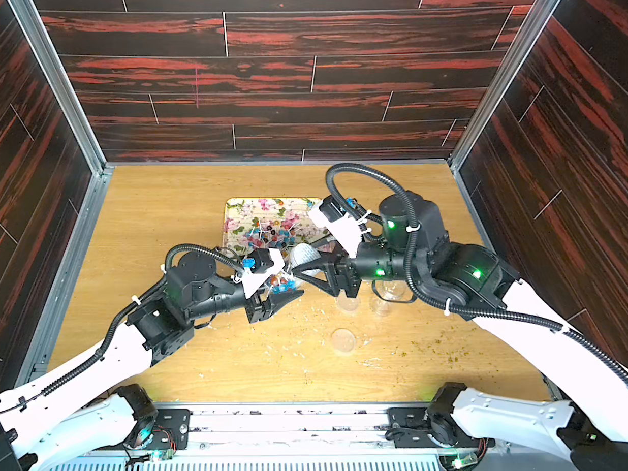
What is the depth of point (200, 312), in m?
0.591
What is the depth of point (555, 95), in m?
0.835
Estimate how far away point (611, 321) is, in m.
0.705
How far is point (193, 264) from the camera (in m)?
0.548
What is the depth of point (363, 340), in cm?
86.7
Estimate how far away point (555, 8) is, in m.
0.844
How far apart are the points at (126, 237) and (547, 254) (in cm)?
105.2
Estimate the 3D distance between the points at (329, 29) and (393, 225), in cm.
61.0
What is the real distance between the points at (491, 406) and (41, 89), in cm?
117.4
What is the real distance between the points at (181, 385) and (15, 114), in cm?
71.5
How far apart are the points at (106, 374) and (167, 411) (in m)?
0.355
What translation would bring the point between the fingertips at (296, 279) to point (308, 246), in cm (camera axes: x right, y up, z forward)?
1.4, 6.4, -4.2
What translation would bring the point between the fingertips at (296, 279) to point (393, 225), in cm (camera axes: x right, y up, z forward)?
10.0, 11.0, -20.2
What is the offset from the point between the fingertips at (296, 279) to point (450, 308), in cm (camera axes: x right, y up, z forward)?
16.5, 1.0, -21.4
